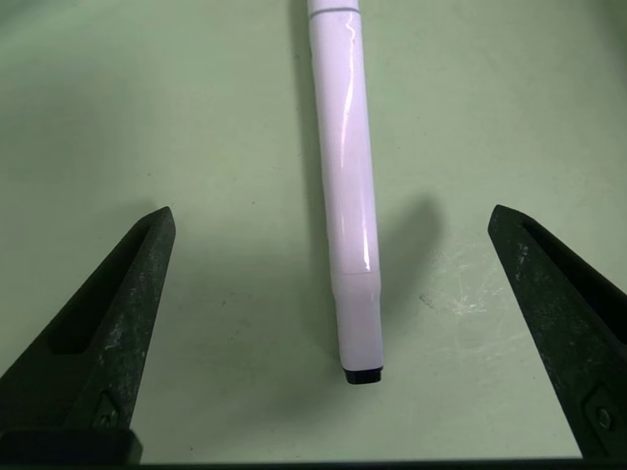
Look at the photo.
Input: i need the depth for pixel <405, 183>
In metres, please.
Output: 0.146 m.
Input: Where along the depth axis is pixel <123, 225>, counting from the camera (metres)?
Output: 0.136 m.
Input: Find the depth of the white marker pen seen at <346, 182>. In metres, please.
Output: 0.131 m.
Input: The green tray seen at <14, 162> and the white marker pen seen at <346, 182>: distance (metres)?
Output: 0.107 m.
Input: The green tray seen at <14, 162> is how far from the camera (metres)?
Output: 0.131 m.
Input: How far away from the viewer does pixel <160, 444> sit (metres)?
Output: 0.141 m.
Input: Say the depth of pixel <204, 308>. In metres, please.
Output: 0.140 m.
